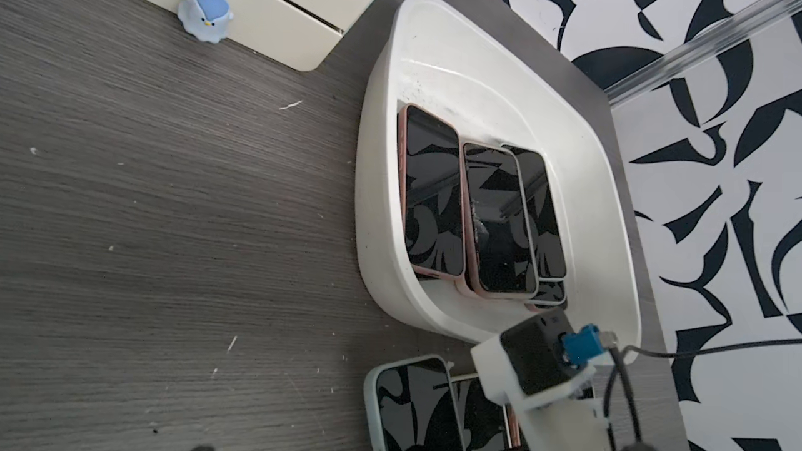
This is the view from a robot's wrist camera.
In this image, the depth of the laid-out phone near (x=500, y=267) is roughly 40.6 cm.
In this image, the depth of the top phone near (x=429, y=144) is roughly 39.3 cm.
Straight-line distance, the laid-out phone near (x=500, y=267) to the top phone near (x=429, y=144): 12.9 cm.
